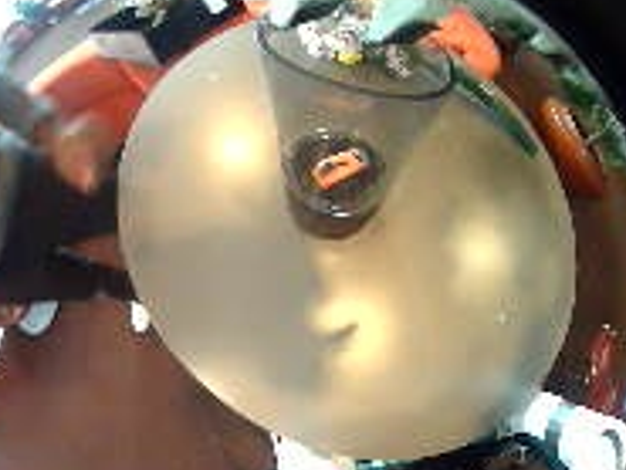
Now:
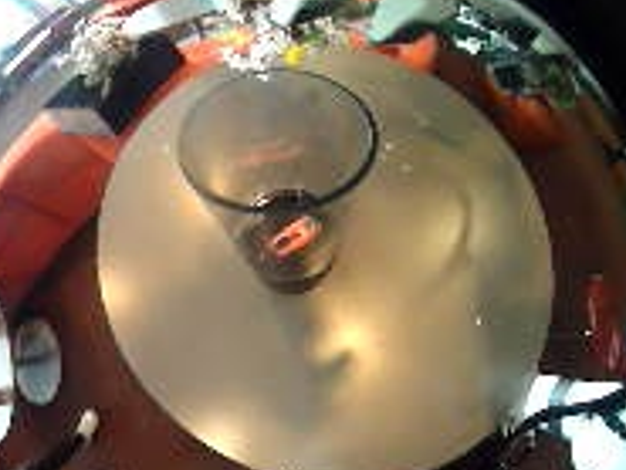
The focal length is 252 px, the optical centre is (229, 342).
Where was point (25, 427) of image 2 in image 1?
[13, 355]
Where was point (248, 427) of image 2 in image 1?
[245, 376]
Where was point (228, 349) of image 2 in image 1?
[243, 288]
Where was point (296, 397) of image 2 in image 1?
[304, 350]
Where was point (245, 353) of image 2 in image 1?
[260, 295]
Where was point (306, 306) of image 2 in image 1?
[333, 258]
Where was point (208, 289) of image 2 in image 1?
[233, 221]
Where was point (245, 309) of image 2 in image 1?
[269, 249]
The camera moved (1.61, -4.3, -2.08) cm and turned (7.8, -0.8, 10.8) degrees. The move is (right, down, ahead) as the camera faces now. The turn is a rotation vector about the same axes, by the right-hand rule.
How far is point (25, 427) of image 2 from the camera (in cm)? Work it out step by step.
In image 1: (13, 355)
Lens distortion: too large to triangulate
Estimated depth ≈ 163.0 cm
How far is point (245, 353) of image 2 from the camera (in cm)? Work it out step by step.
In image 1: (260, 295)
Lens distortion: small
Without the rotation = (260, 295) rotated by (-7.8, 0.8, -10.8) degrees = (257, 324)
Parallax in y = 324 − 353 = -29 px
Pixels from centre = 324 − 342 = -18 px
Depth = (focal length × move down − pixels from centre × move ahead) ÷ parallax = (252 × (-4.3) − (-18) × (-2.08)) ÷ (-29) = (-1083.6 − 37.44) ÷ (-29) = -1121.04 ÷ (-29) = 38.7 cm
